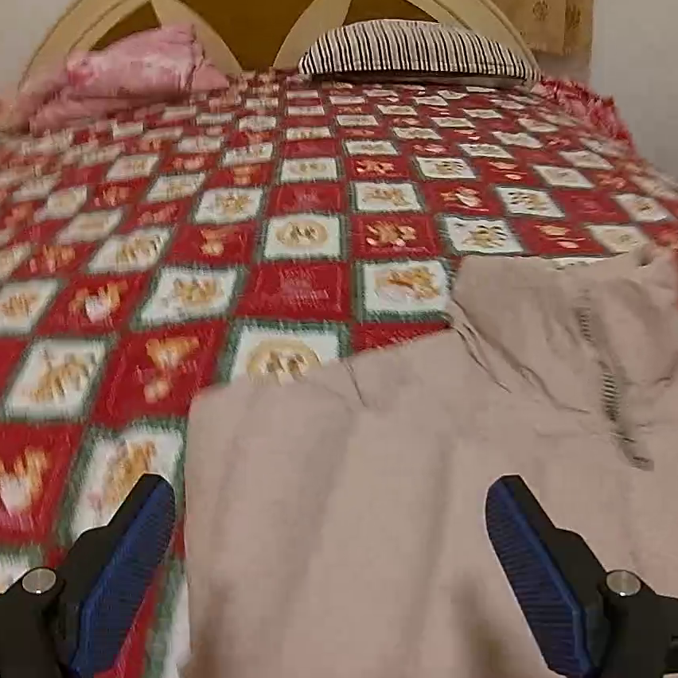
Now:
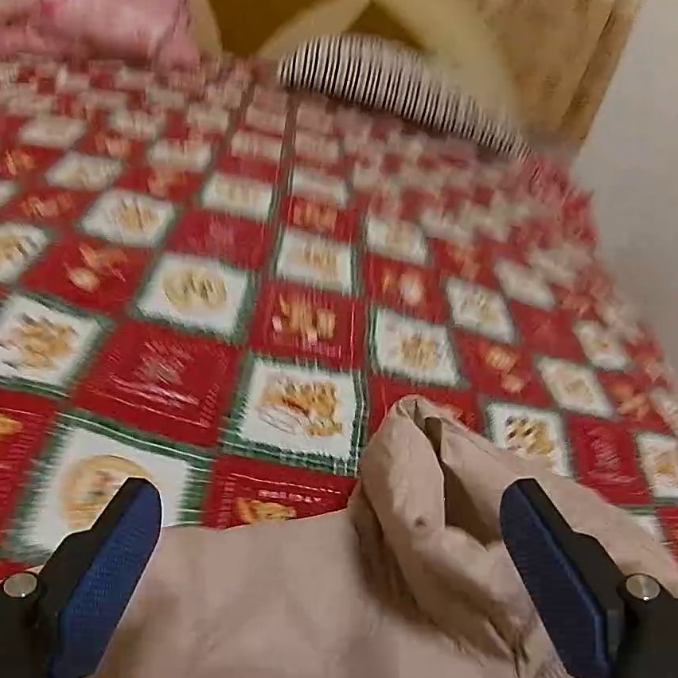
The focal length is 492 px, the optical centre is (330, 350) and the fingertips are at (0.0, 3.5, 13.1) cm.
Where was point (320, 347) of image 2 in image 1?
[408, 247]
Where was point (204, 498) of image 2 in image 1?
[352, 350]
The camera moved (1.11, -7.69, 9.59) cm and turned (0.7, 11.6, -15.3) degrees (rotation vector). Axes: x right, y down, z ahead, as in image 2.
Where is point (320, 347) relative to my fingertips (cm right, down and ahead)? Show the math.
Same point in image 1: (408, 247)
Lens distortion: small
Corrected for the turn = (408, 247) rotated by (-0.7, -11.6, 15.3) degrees = (332, 266)
Parallax in y = 266 - 347 = -81 px
Pixels from centre = 266 - 350 = -84 px
Depth = (focal length · move down - pixels from centre · move ahead) / parallax = (492 · (-7.69) - (-84) · 9.59) / (-81) = (-3783.48 - (-805.56)) / (-81) = -2977.92 / (-81) = 36.8 cm
Right of the camera = (x - centre x) · depth / focal length = (320 - 330) · 36.8 / 492 = -0.7 cm
Down from the camera = (y - centre y) · depth / focal length = (347 - 350) · 36.8 / 492 = -0.2 cm
From the fingertips = (right, down, depth) - fingertips = (-0.7, -0.2, 36.8) - (0.0, 3.5, 13.1) = (-0.7, -3.7, 23.7) cm
Between the fingers? no
